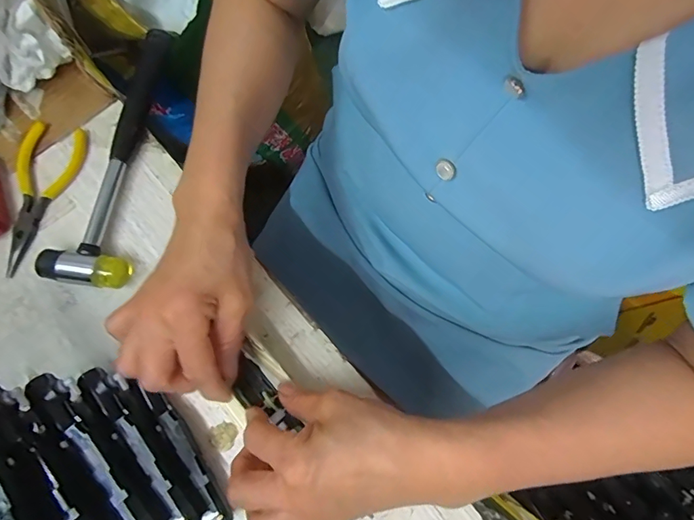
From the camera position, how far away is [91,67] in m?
0.376

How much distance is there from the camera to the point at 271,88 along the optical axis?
1.053 feet

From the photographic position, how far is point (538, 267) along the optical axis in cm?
24.5

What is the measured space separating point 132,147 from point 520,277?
329 mm

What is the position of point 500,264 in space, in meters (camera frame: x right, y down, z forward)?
(0.117, 0.003, 0.347)

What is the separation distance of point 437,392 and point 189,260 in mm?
288

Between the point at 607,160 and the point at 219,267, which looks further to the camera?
the point at 219,267

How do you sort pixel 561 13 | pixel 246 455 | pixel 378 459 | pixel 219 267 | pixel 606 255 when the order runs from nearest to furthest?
pixel 561 13
pixel 606 255
pixel 378 459
pixel 219 267
pixel 246 455

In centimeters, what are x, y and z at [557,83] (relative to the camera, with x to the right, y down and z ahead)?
(9.2, -7.8, 19.6)

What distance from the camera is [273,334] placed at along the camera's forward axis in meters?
0.339

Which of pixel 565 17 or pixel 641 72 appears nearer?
pixel 641 72

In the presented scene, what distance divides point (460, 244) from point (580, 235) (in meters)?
0.141

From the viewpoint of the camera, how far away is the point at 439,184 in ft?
0.855

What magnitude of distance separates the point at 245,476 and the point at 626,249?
0.231 m

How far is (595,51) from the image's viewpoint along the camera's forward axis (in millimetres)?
189

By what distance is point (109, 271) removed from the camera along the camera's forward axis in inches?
12.85

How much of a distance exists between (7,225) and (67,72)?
0.475 feet

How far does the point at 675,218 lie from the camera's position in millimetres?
183

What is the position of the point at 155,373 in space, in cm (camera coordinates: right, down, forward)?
(-11.1, 6.5, 26.0)

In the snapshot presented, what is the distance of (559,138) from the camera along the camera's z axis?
21.0cm

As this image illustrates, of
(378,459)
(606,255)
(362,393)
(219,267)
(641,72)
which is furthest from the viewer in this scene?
(362,393)

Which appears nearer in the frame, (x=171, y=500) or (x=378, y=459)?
(x=378, y=459)

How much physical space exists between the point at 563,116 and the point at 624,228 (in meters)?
0.057
